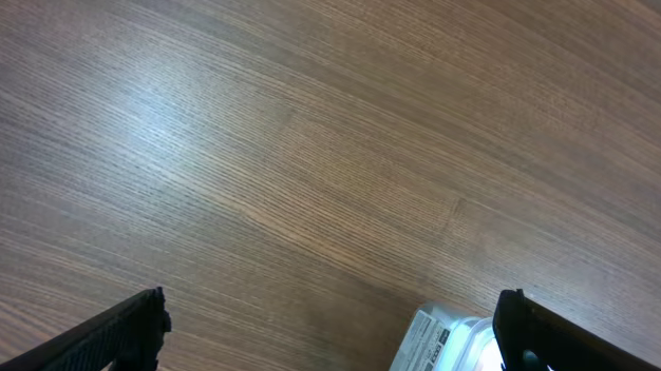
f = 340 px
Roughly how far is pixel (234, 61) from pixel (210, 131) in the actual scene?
6.3 centimetres
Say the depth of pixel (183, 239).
26.5 centimetres
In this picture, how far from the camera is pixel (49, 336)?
24.3 centimetres
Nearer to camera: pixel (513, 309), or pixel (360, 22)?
pixel (513, 309)
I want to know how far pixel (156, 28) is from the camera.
27.8 centimetres
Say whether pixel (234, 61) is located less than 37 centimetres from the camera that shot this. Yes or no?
yes
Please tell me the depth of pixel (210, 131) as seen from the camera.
27.7 centimetres
